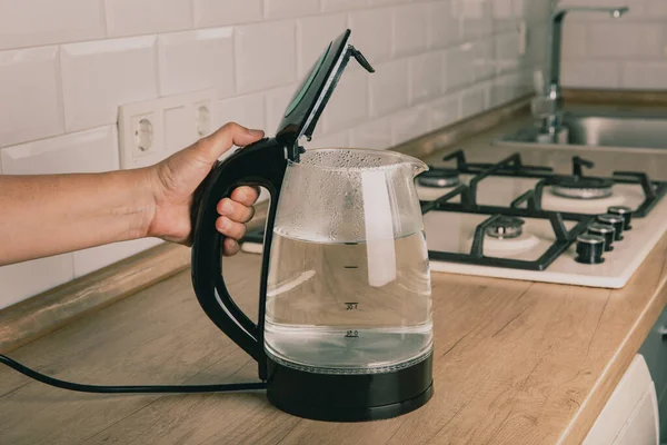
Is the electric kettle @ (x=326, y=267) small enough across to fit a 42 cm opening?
yes
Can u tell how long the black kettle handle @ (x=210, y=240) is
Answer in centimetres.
21.7 cm
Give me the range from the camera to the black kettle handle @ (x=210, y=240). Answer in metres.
1.440 m
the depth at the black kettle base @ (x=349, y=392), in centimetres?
141.8 cm
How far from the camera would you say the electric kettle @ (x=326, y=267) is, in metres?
1.393 m
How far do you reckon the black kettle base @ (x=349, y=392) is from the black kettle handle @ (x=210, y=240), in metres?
0.193 m
